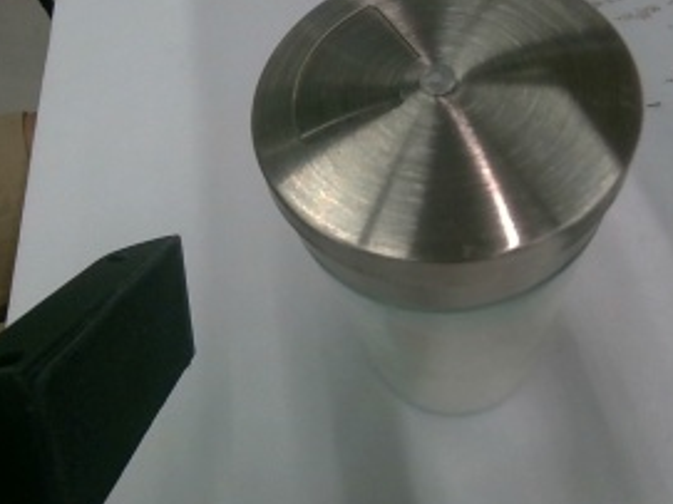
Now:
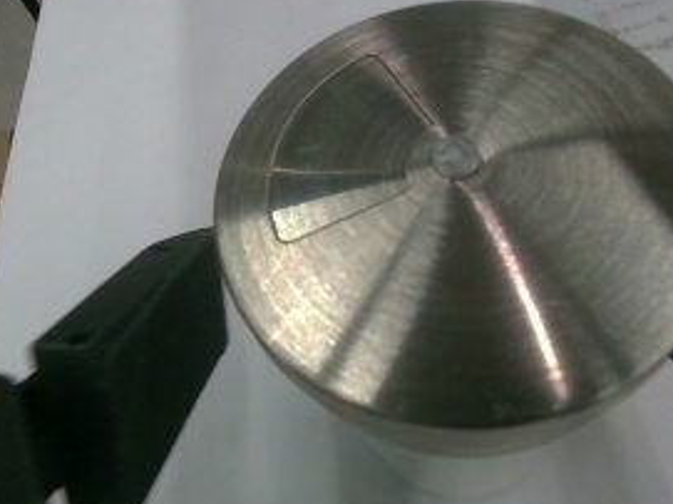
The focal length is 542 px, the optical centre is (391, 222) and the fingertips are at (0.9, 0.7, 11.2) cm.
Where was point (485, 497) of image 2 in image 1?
[480, 410]
